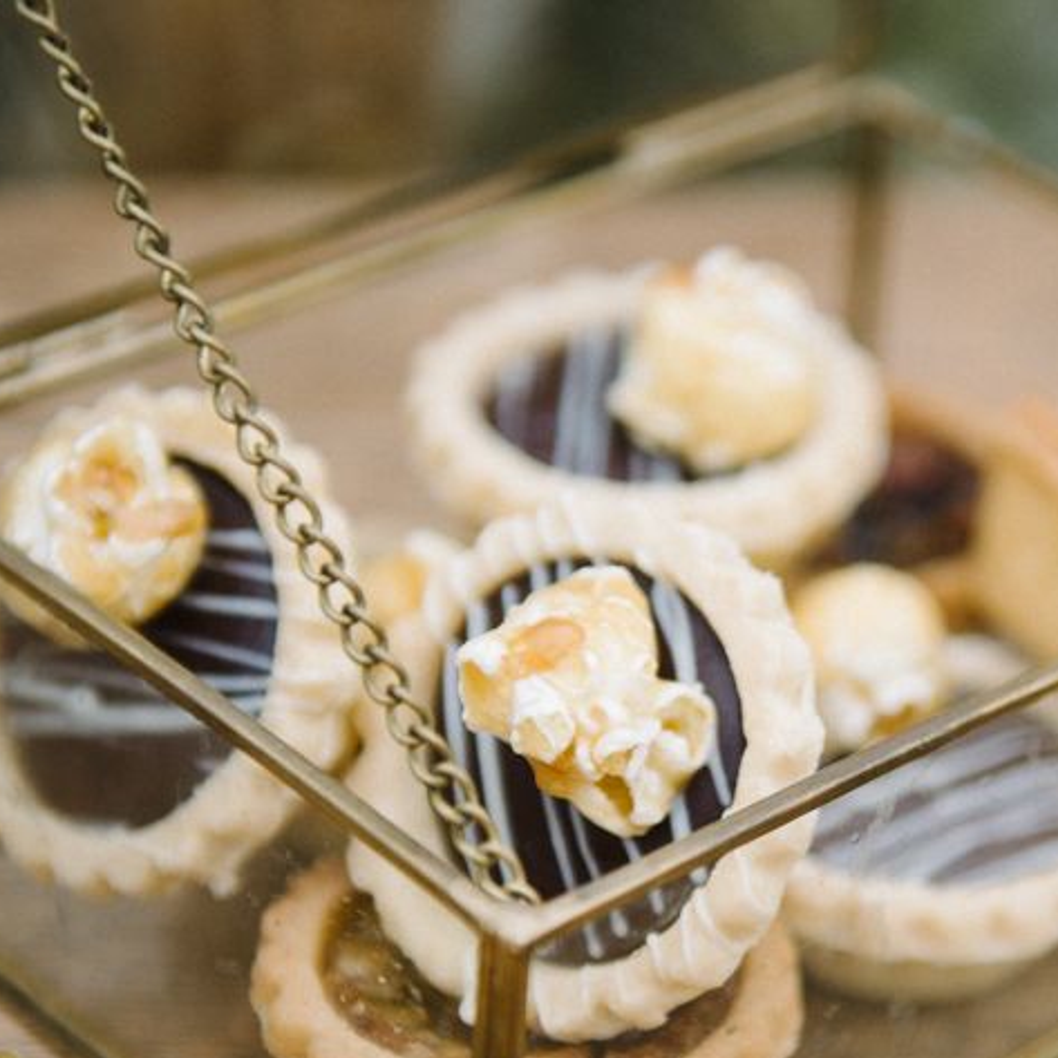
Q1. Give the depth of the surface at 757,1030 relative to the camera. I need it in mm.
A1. Roughly 382 mm from the viewpoint.

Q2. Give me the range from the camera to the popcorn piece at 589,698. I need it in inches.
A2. Close to 14.3 in.

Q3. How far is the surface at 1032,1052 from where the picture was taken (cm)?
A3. Depth: 42.5 cm.

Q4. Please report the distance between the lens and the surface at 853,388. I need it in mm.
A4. Maybe 453 mm.

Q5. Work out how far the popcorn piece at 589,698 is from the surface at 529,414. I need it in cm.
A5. Roughly 9.3 cm in a straight line.

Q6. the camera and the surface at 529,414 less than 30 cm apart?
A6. Nope

